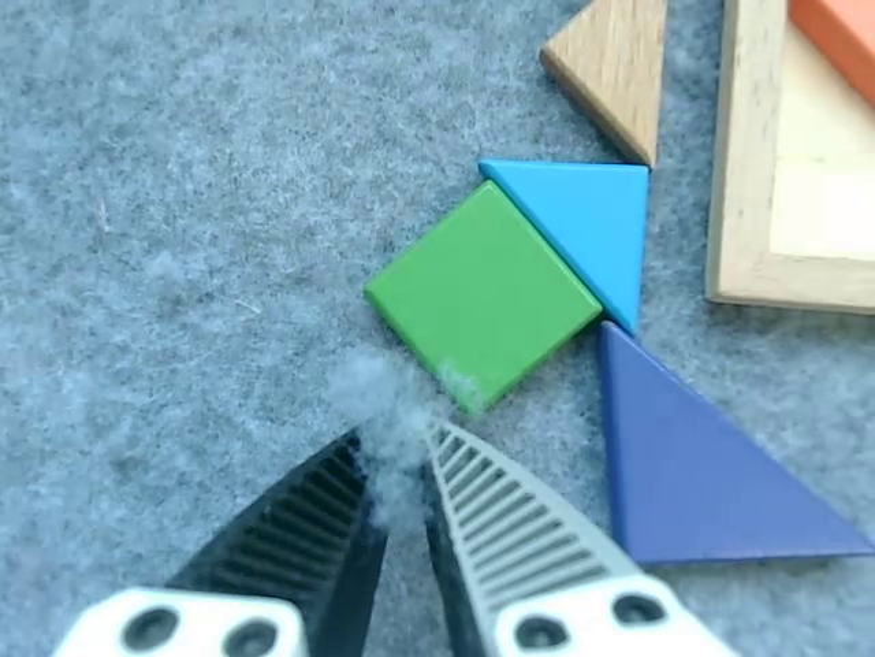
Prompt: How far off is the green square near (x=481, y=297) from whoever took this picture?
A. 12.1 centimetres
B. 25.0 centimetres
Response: A.

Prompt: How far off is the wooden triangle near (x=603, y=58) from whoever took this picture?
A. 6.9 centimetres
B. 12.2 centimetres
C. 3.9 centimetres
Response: B.

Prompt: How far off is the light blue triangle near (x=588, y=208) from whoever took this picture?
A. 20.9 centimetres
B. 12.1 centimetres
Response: B.

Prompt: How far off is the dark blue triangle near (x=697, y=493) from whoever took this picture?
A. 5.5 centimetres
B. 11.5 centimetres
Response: B.

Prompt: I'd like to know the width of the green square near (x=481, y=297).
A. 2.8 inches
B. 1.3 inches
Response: B.

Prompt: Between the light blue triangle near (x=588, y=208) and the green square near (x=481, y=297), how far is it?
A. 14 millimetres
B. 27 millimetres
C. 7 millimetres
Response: B.

